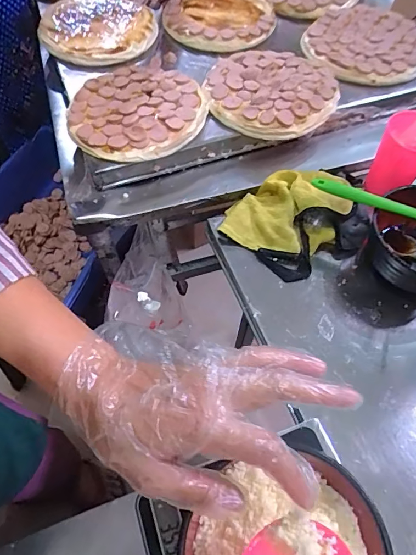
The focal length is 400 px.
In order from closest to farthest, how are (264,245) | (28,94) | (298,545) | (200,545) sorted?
1. (298,545)
2. (200,545)
3. (264,245)
4. (28,94)

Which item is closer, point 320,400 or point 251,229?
point 320,400

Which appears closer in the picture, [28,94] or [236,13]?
[236,13]

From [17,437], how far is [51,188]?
1.861ft

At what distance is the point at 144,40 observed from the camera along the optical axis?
0.66 metres

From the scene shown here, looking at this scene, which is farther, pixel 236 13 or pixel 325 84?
pixel 236 13

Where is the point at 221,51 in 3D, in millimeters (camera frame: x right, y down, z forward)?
(23, -383, 678)

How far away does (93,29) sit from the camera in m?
0.68

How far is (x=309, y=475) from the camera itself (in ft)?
0.78

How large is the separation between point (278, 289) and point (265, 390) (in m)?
0.28

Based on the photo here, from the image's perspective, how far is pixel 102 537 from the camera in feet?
1.18

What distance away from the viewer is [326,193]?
0.52 m

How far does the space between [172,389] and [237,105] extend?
17.91 inches

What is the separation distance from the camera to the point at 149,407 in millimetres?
247

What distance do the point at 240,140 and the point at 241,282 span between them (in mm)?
214

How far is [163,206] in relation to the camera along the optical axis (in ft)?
1.82

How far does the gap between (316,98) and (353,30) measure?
22.7 cm

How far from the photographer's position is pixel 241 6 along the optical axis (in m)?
0.72

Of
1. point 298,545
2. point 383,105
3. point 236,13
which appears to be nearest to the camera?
point 298,545

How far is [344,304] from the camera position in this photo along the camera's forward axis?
50.4cm

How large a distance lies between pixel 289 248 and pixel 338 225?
0.07 meters

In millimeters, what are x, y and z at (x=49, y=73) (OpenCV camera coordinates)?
(-267, -342, 670)

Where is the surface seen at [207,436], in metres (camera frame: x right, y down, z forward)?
(0.000, 0.092, 0.230)
